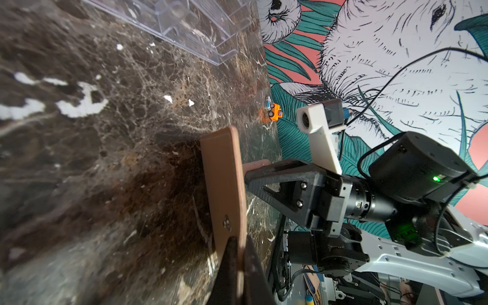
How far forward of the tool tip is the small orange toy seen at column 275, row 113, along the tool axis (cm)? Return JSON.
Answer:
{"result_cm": 41.0}
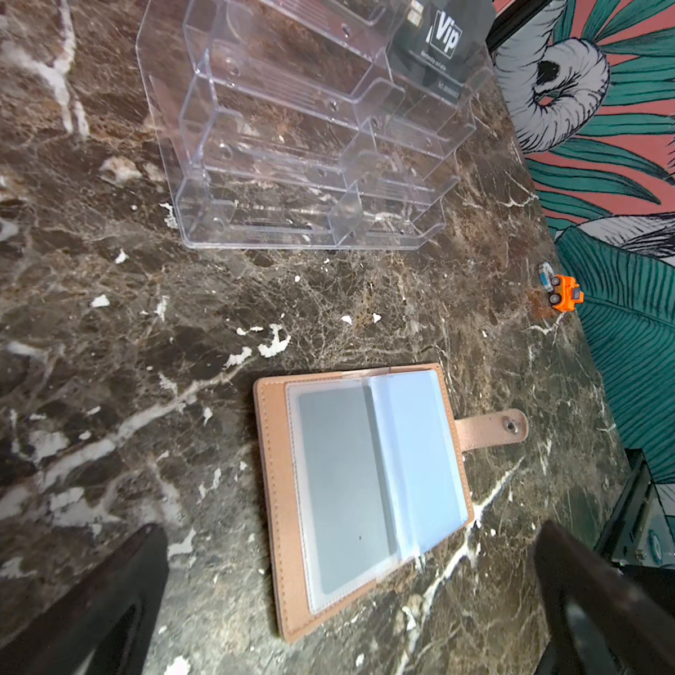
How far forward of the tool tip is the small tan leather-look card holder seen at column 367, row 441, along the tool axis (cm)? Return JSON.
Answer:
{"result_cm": 9.9}
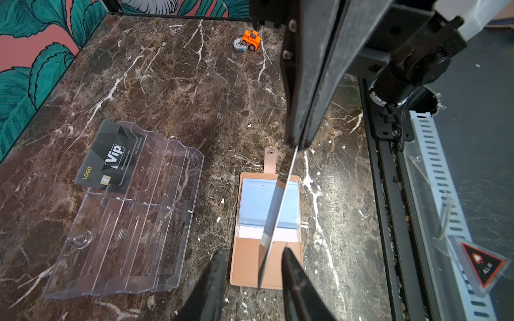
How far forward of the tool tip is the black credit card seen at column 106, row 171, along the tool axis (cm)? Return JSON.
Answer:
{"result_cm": 14.2}
